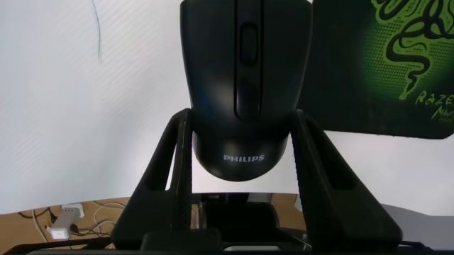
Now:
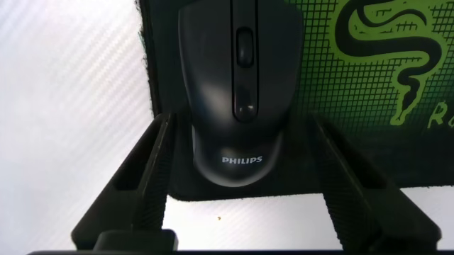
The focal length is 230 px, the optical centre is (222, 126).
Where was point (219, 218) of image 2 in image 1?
hidden
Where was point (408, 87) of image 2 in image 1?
[411, 80]
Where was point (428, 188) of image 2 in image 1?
[407, 137]
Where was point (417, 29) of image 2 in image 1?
[422, 52]
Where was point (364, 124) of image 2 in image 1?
[386, 96]
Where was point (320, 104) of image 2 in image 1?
[369, 82]
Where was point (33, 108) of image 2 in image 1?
hidden
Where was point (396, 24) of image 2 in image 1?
[414, 48]
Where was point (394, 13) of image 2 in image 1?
[414, 43]
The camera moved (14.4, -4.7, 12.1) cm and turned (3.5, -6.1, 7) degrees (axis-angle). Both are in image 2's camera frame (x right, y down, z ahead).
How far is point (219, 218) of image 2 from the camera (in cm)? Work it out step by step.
Match in image 1: hidden, so can't triangulate
Estimated depth ≈ 17.6 cm
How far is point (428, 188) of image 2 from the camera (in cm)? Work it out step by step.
Match in image 1: (407, 137)
Lens distortion: small
Without the rotation = (407, 137) rotated by (-3.5, 6.1, -7) degrees = (453, 126)
Parallax in y = 126 - 188 = -62 px
Pixels from centre = 126 - 126 = 0 px
Depth = (focal length * move down - pixels from centre * move ahead) / parallax = (230 * (-4.7) - 0 * 12.1) / (-62) = (-1081 - 0) / (-62) = -1081 / (-62) = 17.4 cm
